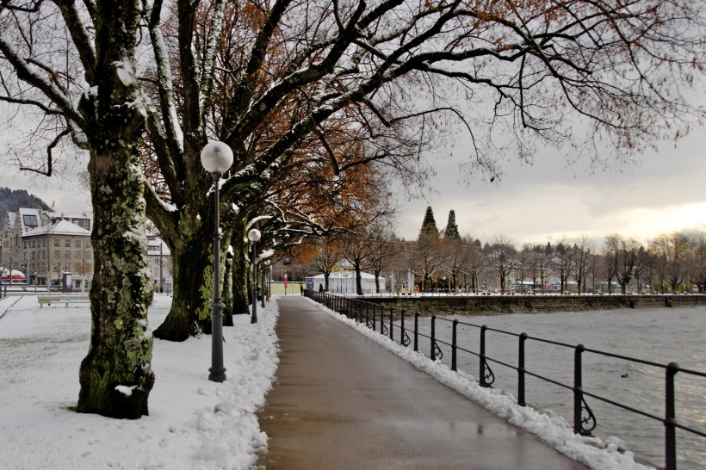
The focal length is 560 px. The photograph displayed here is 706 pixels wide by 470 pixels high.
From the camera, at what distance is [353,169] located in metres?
19.8

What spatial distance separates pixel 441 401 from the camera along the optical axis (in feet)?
27.3

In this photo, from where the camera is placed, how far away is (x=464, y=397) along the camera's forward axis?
8711mm

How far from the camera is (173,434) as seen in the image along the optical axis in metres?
5.57

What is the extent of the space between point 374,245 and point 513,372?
44520 mm

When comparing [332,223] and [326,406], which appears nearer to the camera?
[326,406]

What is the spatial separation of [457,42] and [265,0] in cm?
367

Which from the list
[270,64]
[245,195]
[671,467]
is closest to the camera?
[671,467]

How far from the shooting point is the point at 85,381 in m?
5.94

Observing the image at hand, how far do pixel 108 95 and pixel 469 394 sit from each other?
666cm

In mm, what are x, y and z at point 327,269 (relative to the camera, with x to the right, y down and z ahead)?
(-3081, 4230, 67375)

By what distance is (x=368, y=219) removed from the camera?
2916 centimetres

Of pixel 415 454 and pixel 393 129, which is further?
pixel 393 129

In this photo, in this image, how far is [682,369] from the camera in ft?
16.5

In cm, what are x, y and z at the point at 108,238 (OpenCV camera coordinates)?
(-262, 3, 596)

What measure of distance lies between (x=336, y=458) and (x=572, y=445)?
100.0 inches

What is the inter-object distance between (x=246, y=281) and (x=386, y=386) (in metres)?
18.3

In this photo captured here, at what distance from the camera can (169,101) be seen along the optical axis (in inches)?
450

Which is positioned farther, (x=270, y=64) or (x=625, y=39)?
(x=270, y=64)

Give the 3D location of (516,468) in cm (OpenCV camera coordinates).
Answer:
(155, 222, 528)

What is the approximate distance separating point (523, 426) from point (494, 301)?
60.6 meters

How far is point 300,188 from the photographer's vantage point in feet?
78.0

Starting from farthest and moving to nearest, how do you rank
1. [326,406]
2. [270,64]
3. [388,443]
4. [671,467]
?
[270,64] → [326,406] → [388,443] → [671,467]
